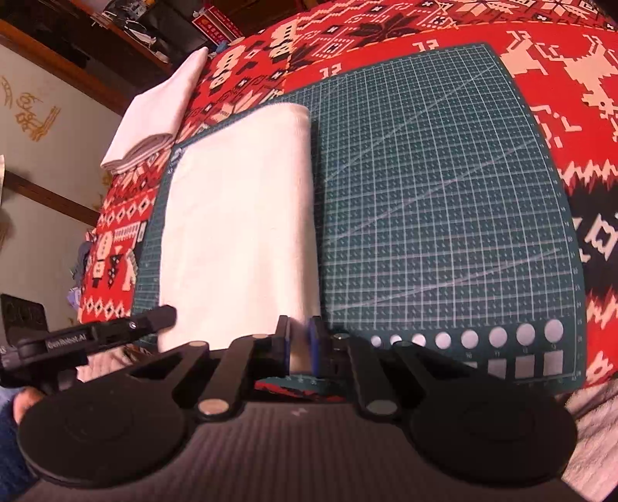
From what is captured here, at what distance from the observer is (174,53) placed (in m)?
1.654

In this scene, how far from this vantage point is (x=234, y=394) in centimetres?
6.0

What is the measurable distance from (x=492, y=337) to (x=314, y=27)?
45.5cm

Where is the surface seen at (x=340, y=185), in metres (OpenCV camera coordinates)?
(0.034, -0.054, 0.219)

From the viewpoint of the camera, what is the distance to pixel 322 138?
24.6 cm

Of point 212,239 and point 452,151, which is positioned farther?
point 212,239

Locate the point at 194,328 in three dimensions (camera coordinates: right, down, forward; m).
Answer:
(-0.079, 0.057, 0.205)

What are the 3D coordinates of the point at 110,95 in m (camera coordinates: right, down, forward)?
(-1.194, -1.015, 1.326)

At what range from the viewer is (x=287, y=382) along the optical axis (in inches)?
6.82

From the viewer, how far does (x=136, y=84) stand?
2.170 m

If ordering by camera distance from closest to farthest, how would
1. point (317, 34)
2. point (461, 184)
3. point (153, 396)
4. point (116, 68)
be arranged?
1. point (153, 396)
2. point (461, 184)
3. point (317, 34)
4. point (116, 68)

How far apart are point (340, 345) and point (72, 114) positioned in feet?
6.360

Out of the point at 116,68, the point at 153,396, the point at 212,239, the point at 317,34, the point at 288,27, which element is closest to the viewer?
the point at 153,396

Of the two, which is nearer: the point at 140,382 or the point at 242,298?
the point at 140,382

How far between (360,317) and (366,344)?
0.309 ft

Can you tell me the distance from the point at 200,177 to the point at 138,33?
2.038 m

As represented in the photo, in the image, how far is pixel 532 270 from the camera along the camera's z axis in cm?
12.8

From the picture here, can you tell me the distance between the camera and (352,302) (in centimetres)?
18.6

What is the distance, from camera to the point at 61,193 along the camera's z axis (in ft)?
3.884

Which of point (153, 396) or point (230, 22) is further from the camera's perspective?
point (230, 22)

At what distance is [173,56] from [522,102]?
2344mm

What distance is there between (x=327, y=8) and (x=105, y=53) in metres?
2.750

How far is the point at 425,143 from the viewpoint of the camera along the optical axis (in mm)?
190
